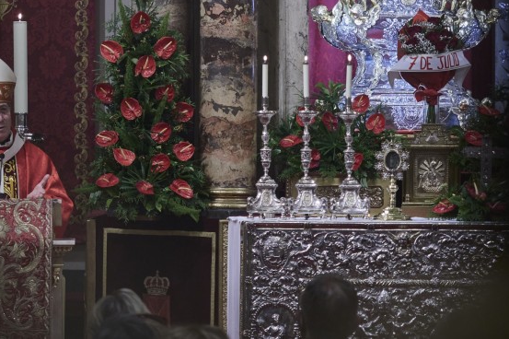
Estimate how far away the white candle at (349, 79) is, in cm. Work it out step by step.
Endpoints: (350, 54), (347, 99)
Real span: about 22.8 cm
Apparent span = sqrt((350 - 347)^2 + (99 - 54)^2) = 45 px
Focal length: about 2230 px
Depth = focal length * real span / apparent span = 2230 * 22.8 / 45 = 1129.9 cm
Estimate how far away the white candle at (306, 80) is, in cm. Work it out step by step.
Endpoints: (306, 55), (305, 99)
Real span: about 23.7 cm
Apparent span = sqrt((306 - 305)^2 + (99 - 55)^2) = 44 px
Depth = focal length * real span / apparent span = 2230 * 23.7 / 44 = 1201.2 cm
